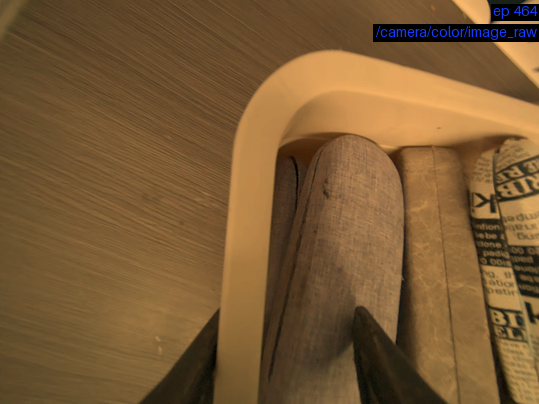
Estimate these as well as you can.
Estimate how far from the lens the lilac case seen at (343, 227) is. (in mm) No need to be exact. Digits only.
105

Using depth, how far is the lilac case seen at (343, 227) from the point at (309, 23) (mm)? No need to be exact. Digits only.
258

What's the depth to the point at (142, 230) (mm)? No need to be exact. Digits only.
222

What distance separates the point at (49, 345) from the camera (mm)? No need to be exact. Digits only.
210

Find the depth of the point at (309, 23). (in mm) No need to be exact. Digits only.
257

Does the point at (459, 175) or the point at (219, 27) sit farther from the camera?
point at (219, 27)

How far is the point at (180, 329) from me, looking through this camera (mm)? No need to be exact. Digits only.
230

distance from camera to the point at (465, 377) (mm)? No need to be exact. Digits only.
103

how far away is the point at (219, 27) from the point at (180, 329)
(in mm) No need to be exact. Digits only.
288

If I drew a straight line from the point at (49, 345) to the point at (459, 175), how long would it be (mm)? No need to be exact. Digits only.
333

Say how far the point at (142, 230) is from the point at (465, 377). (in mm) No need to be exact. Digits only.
248

